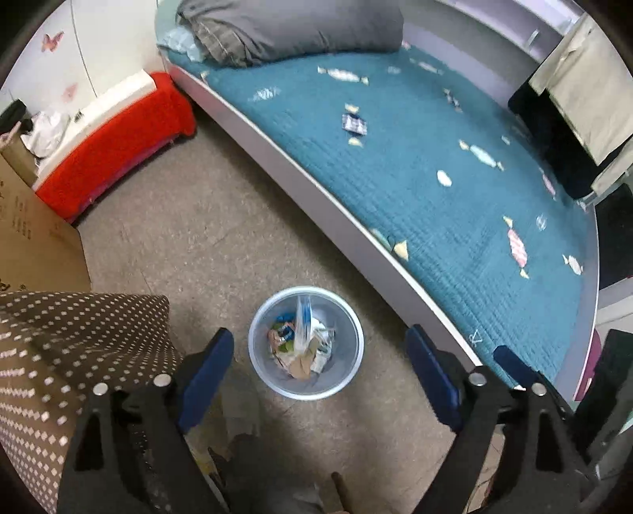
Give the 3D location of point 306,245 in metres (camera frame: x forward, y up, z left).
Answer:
(0.850, 0.065, 0.040)

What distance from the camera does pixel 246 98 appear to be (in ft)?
1.679

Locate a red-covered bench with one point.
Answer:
(118,146)

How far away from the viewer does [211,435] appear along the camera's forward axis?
1.853ft

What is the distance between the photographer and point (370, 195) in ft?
1.426

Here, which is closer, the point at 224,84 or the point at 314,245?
the point at 224,84

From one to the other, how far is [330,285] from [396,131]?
20.52 inches

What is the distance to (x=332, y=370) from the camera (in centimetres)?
61.7

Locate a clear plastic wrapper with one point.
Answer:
[303,322]

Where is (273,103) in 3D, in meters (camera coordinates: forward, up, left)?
(0.510, 0.407, 0.113)

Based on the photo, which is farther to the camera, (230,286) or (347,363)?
(230,286)

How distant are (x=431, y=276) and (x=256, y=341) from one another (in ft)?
1.270

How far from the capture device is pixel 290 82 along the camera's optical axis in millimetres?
556

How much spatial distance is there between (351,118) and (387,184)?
0.218m

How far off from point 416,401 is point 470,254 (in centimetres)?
58.3

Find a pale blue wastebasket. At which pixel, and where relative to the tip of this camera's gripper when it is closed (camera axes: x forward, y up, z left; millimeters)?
(345, 379), offset (340, -209, -59)

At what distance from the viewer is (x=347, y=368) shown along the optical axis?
20.32 inches

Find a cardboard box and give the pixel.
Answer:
(31, 245)

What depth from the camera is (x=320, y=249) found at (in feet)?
2.793

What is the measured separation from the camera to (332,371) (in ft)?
2.025

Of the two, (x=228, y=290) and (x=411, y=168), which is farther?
(x=228, y=290)

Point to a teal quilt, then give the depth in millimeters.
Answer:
(435, 166), 493 millimeters

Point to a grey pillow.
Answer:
(297, 28)
